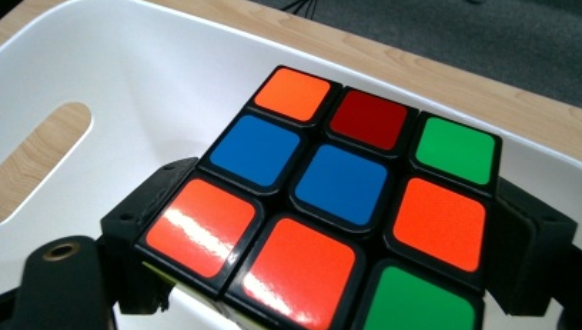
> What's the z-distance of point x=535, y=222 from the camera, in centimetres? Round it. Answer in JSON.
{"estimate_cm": 7}
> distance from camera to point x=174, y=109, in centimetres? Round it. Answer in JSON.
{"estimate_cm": 22}
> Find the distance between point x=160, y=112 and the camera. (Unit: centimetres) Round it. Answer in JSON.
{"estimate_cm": 22}
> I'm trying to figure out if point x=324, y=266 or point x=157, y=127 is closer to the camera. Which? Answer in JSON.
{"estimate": "point x=324, y=266"}
